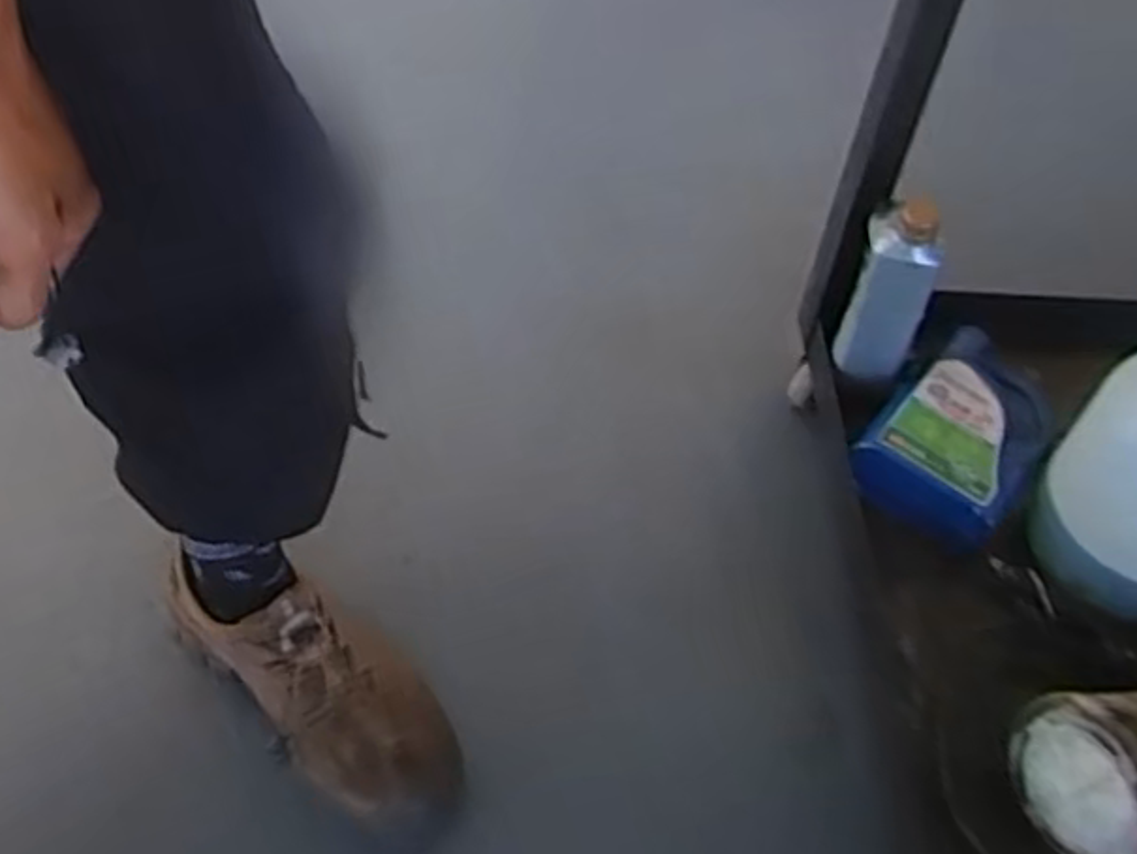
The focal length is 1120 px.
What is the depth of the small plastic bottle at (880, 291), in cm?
96.9
